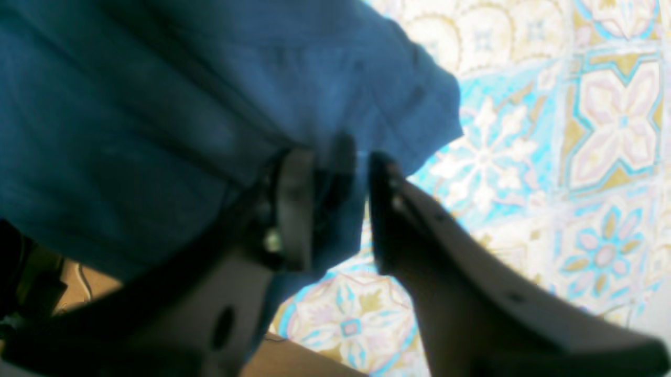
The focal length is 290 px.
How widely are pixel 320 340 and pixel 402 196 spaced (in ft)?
0.44

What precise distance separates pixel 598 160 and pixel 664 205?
0.07 meters

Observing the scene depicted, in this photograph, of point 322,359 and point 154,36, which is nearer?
point 154,36

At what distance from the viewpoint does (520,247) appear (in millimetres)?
186

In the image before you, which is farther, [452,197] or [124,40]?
[452,197]

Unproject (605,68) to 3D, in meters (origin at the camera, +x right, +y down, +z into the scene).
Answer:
(0.153, -0.068, 0.160)

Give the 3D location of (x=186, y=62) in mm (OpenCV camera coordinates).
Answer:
(-60, -52, 117)

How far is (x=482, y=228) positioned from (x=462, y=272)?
5.20 inches

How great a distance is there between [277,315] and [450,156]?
13.6cm

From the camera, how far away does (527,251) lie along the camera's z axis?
0.19m

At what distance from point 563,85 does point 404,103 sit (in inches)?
4.02

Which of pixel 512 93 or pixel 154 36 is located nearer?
pixel 154 36

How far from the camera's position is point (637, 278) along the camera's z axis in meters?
0.21

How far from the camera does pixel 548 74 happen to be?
0.15 m

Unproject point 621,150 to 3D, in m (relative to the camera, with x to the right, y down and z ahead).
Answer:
(0.180, -0.025, 0.178)

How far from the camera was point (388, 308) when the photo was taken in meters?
0.18

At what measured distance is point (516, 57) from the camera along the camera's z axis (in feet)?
0.49

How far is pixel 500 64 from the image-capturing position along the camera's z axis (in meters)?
0.15

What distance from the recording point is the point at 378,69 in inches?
4.91

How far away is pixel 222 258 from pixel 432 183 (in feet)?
0.42

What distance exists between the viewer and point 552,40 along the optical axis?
150 mm
